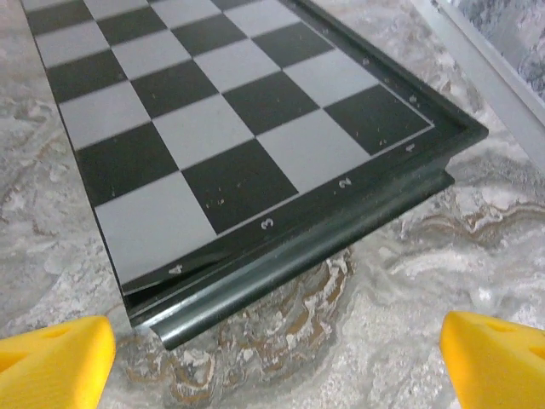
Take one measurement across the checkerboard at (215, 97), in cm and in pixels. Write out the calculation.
True size: about 16.1 cm
Opposite edges: (73, 147), (346, 52)
Size in pixels = sqrt((346 - 73)^2 + (147 - 52)^2) = 289 px
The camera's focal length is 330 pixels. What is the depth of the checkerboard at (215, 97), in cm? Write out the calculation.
Distance from the camera = focal length * true size / size in pixels = 330 * 16.1 / 289 = 18.4 cm
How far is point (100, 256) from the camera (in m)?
0.17
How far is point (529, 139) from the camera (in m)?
0.23
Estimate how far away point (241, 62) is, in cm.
19.8
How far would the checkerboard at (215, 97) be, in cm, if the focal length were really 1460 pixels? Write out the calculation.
Distance from the camera = focal length * true size / size in pixels = 1460 * 16.1 / 289 = 81.3 cm
